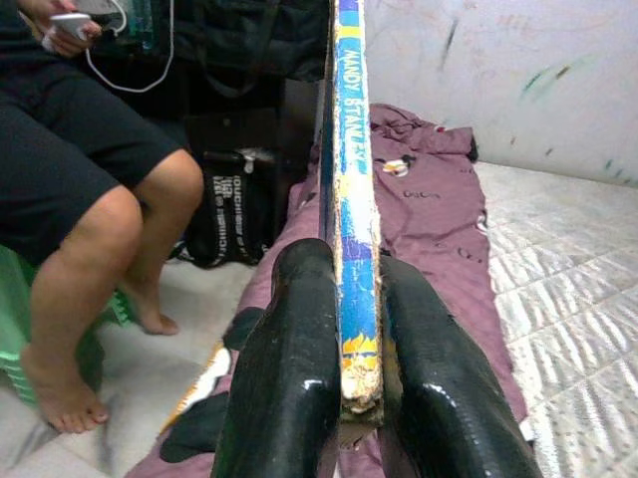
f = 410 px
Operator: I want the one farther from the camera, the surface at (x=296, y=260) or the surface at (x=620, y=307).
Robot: surface at (x=620, y=307)
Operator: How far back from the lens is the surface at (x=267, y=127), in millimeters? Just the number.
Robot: 1121
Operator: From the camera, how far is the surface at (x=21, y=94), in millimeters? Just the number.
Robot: 705
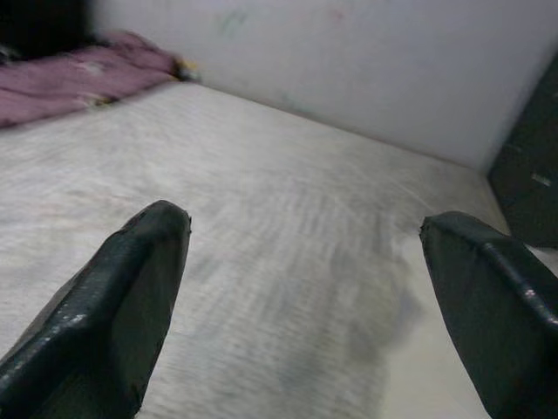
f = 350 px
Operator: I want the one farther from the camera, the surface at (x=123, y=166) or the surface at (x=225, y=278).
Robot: surface at (x=123, y=166)
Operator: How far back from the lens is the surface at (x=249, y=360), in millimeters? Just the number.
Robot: 503
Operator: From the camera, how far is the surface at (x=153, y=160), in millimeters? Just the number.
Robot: 921
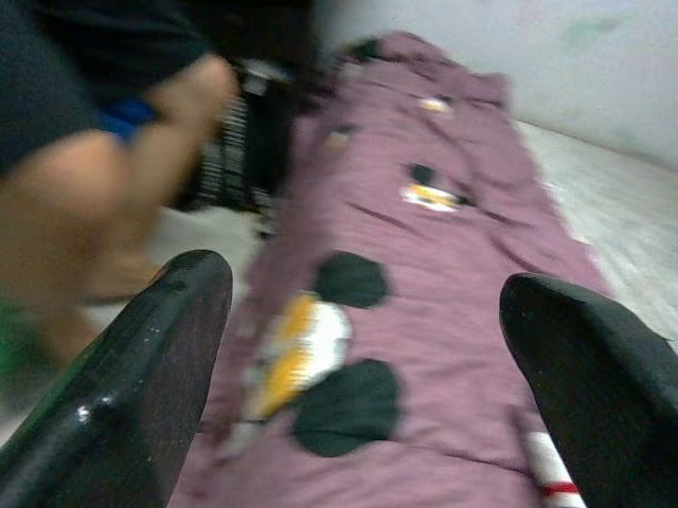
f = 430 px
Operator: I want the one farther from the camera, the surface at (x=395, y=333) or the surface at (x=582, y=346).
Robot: surface at (x=395, y=333)
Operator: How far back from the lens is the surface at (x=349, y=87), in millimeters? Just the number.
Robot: 1082
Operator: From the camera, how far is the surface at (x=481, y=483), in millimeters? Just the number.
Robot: 309
